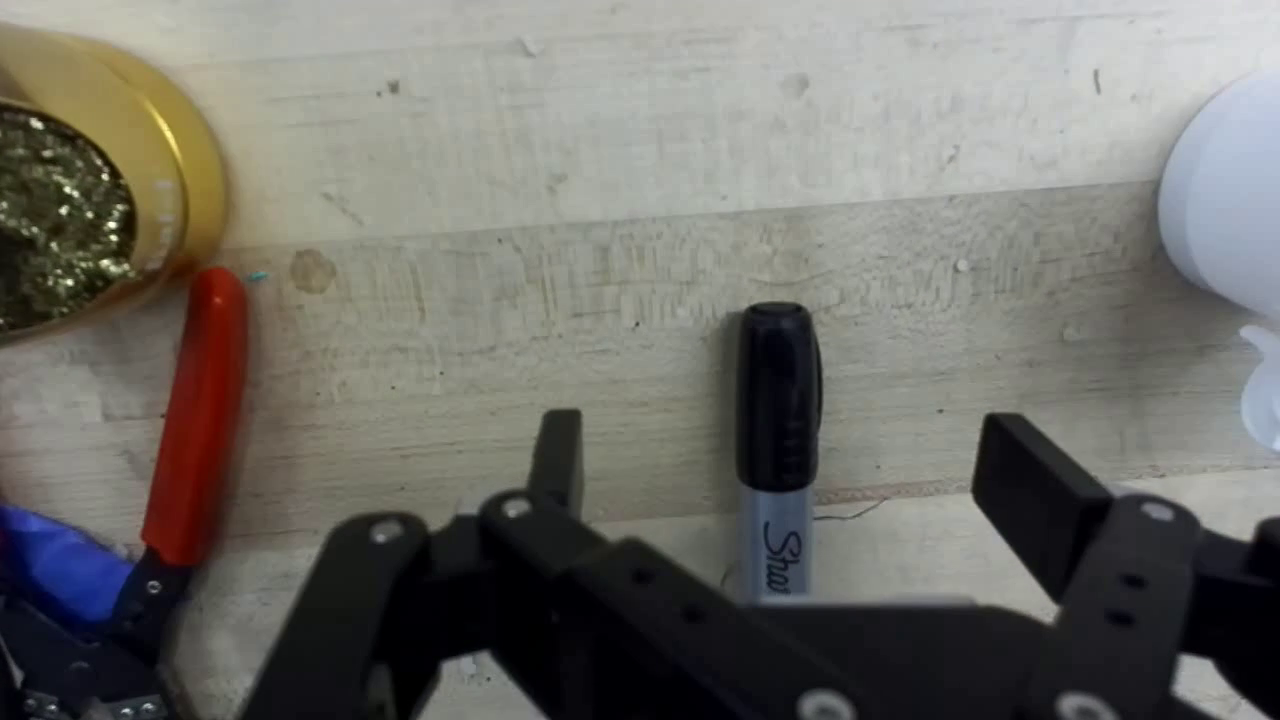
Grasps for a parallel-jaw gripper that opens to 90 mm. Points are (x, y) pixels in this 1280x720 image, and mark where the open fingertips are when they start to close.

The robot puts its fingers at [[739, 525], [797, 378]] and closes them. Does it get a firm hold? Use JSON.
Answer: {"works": false, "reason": "too_narrow"}

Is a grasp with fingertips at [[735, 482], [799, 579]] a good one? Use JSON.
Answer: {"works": false, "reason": "finger_hits_object"}

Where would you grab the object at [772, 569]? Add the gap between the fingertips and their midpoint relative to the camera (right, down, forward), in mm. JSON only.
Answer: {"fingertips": [[694, 449], [843, 440]], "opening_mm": 44, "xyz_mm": [37, 25, 216]}

